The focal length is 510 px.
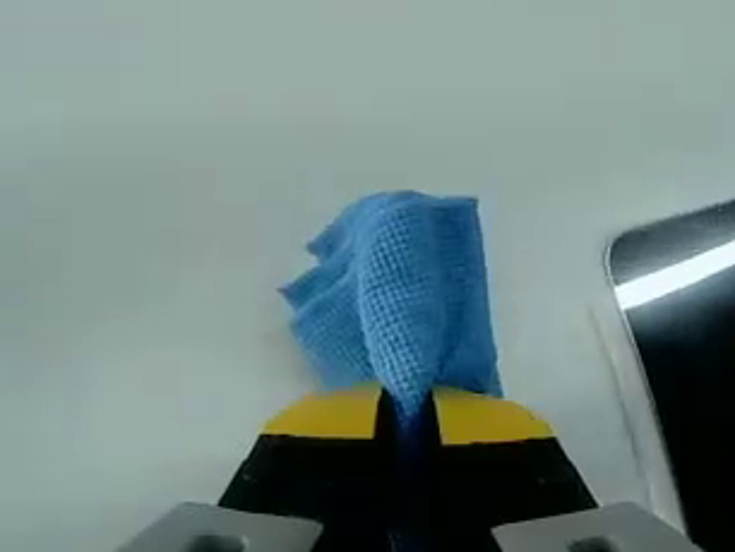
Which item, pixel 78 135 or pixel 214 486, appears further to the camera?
pixel 78 135

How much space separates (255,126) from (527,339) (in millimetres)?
153

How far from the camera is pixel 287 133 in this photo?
22.5 centimetres

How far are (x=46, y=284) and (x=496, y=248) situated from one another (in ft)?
0.648

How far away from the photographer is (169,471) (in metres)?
0.174

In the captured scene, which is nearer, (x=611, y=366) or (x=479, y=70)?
(x=611, y=366)

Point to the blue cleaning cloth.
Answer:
(397, 291)

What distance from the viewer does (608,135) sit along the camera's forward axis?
0.755 ft

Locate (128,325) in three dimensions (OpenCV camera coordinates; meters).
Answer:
(-0.097, 0.023, 0.192)

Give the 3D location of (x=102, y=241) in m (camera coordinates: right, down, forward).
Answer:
(-0.117, -0.011, 0.203)

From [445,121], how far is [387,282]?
138 millimetres

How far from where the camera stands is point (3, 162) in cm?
21.3

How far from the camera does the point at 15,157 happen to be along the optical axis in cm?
21.4

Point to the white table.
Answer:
(202, 94)

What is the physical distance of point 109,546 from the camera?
160 millimetres

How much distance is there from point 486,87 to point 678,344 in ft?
0.512

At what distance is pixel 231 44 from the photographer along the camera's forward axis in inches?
9.59

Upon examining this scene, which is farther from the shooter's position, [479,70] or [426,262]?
[479,70]

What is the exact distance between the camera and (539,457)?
0.292 feet
